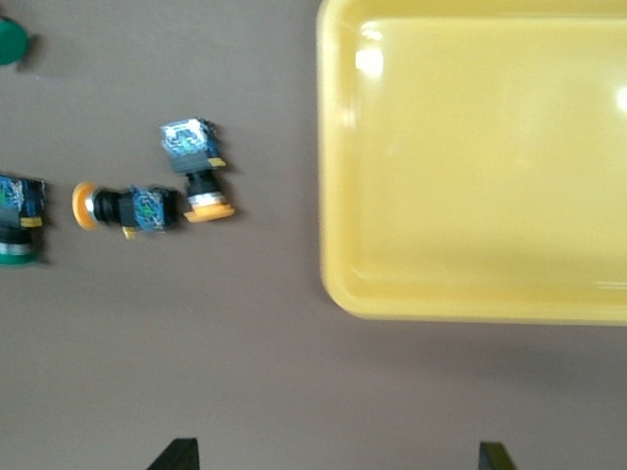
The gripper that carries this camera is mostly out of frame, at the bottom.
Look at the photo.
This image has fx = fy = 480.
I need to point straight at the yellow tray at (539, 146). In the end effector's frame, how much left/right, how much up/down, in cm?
15.0 centimeters right / 14.2 centimeters up
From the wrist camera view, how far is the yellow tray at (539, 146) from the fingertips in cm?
32.2 centimeters
